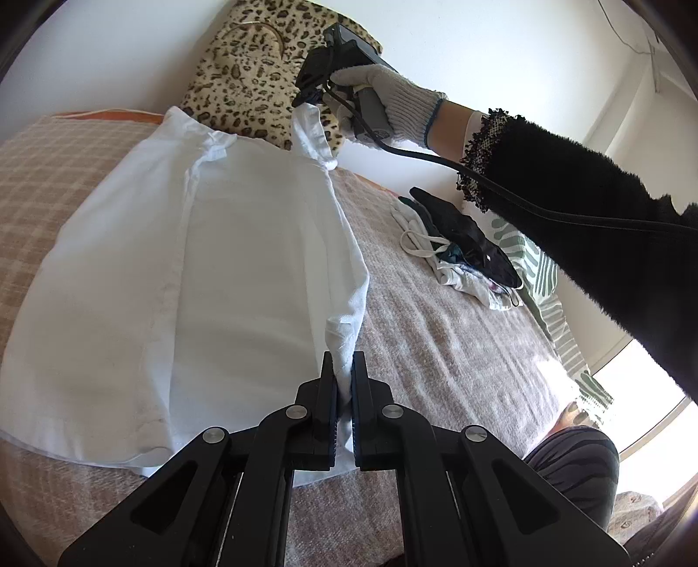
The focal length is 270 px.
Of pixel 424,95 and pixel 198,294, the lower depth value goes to pixel 198,294.
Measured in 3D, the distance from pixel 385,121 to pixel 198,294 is 22.8 centimeters.
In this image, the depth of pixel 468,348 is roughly 29.9 centimeters.
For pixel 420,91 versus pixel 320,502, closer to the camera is pixel 320,502.
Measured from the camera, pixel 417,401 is 20.5 centimeters away.
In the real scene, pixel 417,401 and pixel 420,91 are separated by 28.4 centimeters, point to point.
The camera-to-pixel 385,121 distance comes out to 22.8 centimeters.
